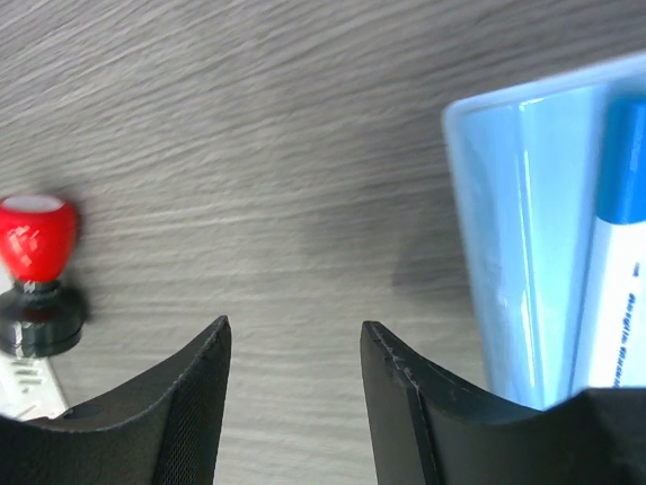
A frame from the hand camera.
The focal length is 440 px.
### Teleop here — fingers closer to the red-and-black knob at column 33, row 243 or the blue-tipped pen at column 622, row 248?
blue-tipped pen

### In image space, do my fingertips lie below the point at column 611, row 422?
no

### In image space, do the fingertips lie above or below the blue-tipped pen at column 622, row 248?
below

